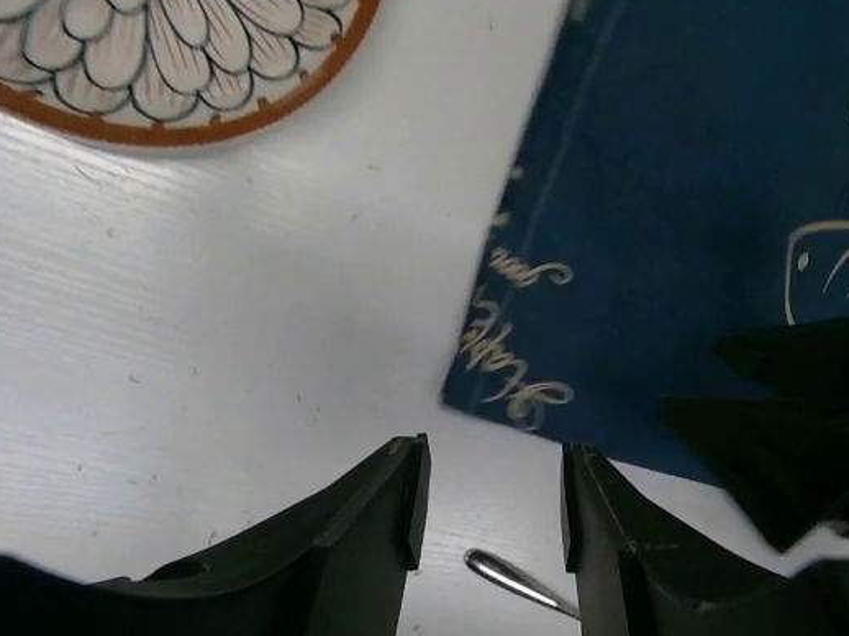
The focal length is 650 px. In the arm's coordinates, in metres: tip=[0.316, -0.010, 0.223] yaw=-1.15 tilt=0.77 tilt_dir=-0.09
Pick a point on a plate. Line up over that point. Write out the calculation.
Plate: pixel (131, 64)
Where the gripper would land: (332, 328)
Error right in the picture ≈ -0.078 m
Error up in the picture ≈ 0.117 m
Picture right, in the arm's axes = (cos(yaw), sin(yaw)) = (cos(-1.15), sin(-1.15)) = (0.408, -0.913)
Picture up, in the arm's axes = (-sin(yaw), cos(yaw)) = (0.913, 0.408)
Move = error right * picture right + error up * picture up = -0.078 * (0.408, -0.913) + 0.117 * (0.913, 0.408) = (0.075, 0.119) m
Goal = tip + move = (0.316, -0.010) + (0.075, 0.119) = (0.391, 0.109) m
Distance to move = sqrt(0.075^2 + 0.119^2) = 0.141 m
Lined up already (within 0.02 m)? 0.141 >= 0.02, so no
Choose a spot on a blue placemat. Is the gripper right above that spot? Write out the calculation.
Blue placemat: pixel (748, 156)
Where the gripper would land: (332, 328)
Error right in the picture ≈ 0.267 m
Error up in the picture ≈ 0.100 m
Picture right, in the arm's axes = (cos(yaw), sin(yaw)) = (cos(-1.15), sin(-1.15)) = (0.408, -0.913)
Picture up, in the arm's axes = (-sin(yaw), cos(yaw)) = (0.913, 0.408)
Move = error right * picture right + error up * picture up = 0.267 * (0.408, -0.913) + 0.100 * (0.913, 0.408) = (0.200, -0.203) m
Goal = tip + move = (0.316, -0.010) + (0.200, -0.203) = (0.516, -0.213) m
Distance to move = sqrt(0.200^2 + (-0.203)^2) = 0.285 m
Lined up (within 0.02 m)? 0.285 >= 0.02, so no
